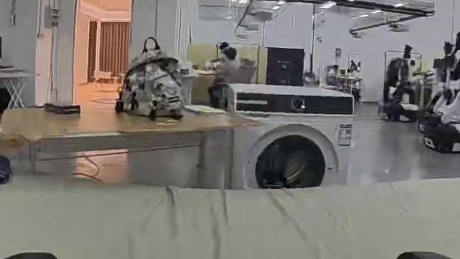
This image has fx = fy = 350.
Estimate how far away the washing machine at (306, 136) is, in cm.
171.7
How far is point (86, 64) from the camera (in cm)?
683.0
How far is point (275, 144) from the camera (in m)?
1.696
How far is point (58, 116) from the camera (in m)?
1.362
